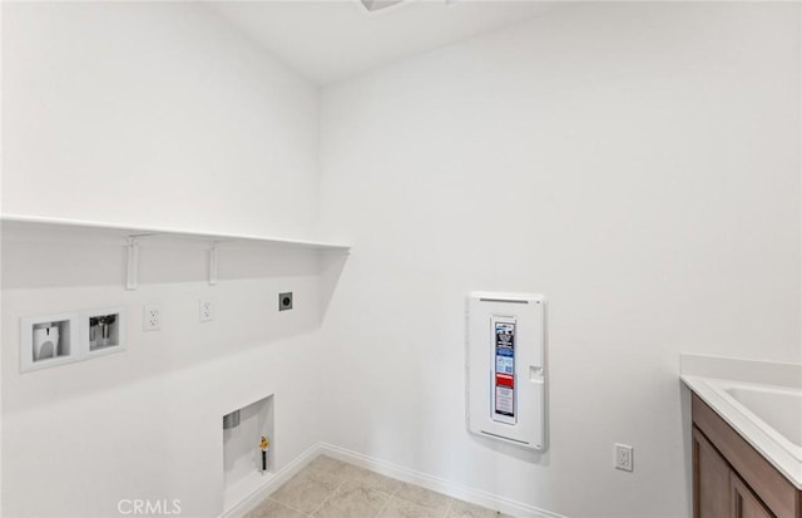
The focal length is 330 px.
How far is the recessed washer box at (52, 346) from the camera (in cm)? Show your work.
Edges: (49, 315), (49, 366)
Real size: about 17.8 cm
Size in pixels = 366 - 315 = 51 px
Depth = focal length * real size / size in pixels = 330 * 17.8 / 51 = 115.2 cm
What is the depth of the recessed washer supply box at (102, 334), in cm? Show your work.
Edges: (102, 308), (102, 355)
Real size: about 18.2 cm
Size in pixels = 355 - 308 = 47 px
Depth = focal length * real size / size in pixels = 330 * 18.2 / 47 = 127.8 cm
